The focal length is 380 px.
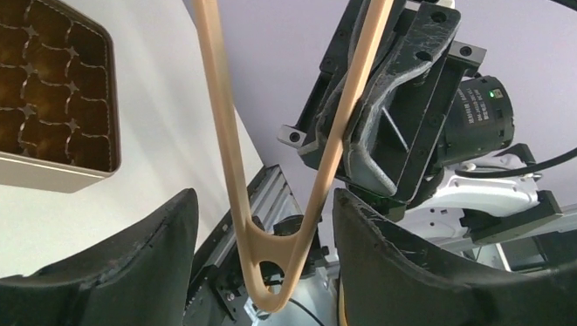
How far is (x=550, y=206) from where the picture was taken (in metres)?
0.436

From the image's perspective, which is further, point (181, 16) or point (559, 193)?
point (559, 193)

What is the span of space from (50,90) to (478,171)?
435mm

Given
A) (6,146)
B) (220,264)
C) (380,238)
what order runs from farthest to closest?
(220,264)
(6,146)
(380,238)

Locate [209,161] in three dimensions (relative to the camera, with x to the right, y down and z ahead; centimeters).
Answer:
(-13.5, -0.3, 63.5)

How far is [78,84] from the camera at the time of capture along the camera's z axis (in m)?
0.372

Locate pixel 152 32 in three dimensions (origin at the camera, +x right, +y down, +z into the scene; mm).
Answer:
(-225, -216, 599)

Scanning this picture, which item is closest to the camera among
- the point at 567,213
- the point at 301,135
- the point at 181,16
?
the point at 301,135

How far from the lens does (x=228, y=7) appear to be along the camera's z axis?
2.516 ft

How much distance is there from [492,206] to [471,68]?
0.873 feet

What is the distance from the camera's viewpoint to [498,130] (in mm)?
261

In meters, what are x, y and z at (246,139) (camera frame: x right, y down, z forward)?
(-0.091, -0.050, 0.799)

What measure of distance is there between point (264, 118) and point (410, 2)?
0.638 m

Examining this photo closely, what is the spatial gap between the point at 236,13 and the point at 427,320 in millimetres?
796

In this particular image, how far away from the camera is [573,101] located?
2.322ft

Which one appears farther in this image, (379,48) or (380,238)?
(379,48)

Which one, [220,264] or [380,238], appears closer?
[380,238]

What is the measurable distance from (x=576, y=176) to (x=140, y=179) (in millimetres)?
807

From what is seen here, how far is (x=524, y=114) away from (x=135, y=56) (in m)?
0.704

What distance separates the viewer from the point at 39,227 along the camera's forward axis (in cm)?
33.4

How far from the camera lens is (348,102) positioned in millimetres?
115

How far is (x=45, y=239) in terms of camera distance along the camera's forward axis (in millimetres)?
336

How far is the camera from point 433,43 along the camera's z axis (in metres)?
0.183
